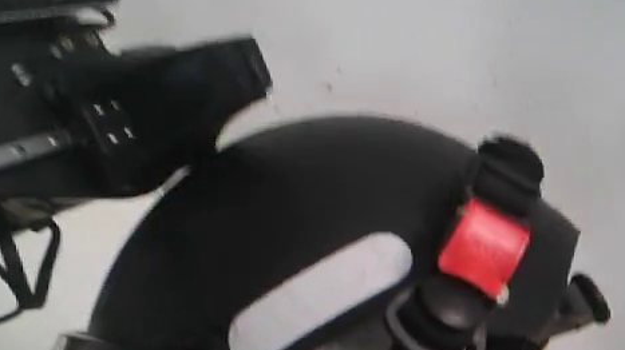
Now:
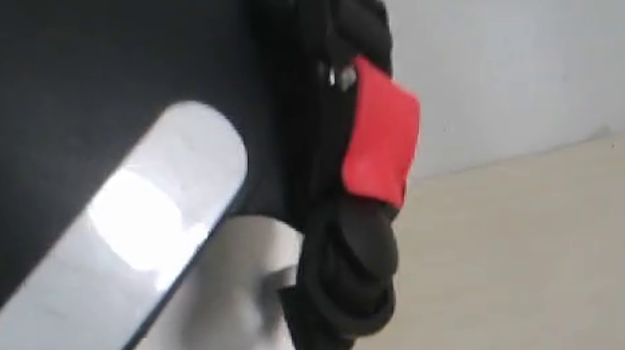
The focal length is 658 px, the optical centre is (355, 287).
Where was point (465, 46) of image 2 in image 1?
out of view
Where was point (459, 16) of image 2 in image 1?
out of view
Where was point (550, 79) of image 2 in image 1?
out of view
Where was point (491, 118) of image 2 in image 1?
out of view
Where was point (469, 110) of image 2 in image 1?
out of view
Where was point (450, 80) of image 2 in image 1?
out of view
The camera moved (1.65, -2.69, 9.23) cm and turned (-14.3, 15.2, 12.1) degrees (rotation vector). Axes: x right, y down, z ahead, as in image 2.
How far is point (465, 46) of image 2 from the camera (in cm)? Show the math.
In image 1: out of view, so can't triangulate
Depth ~ 55.5 cm
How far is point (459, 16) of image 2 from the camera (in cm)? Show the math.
In image 1: out of view, so can't triangulate
Depth ~ 53.7 cm
